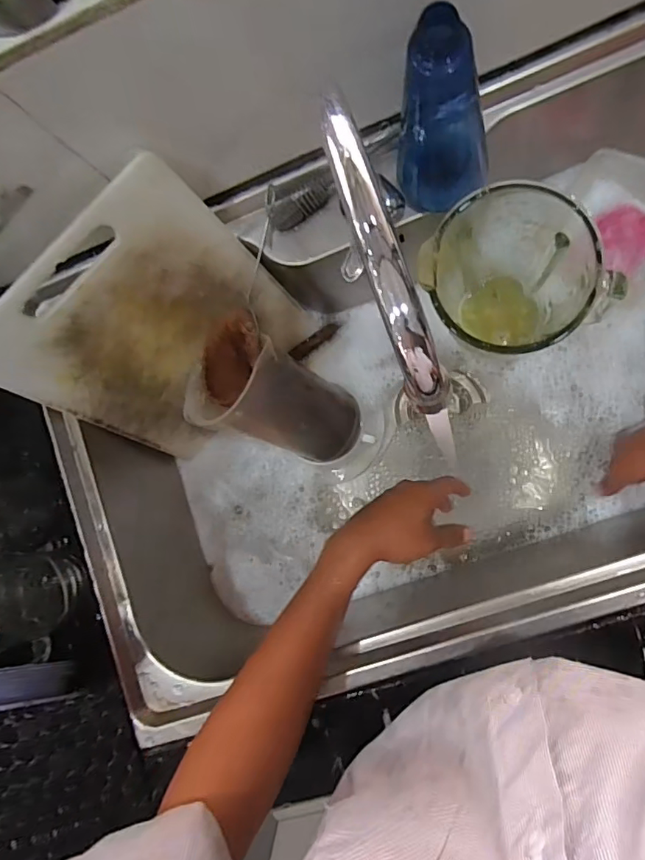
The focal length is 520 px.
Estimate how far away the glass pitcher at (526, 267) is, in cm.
54.0
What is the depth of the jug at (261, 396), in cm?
61.1
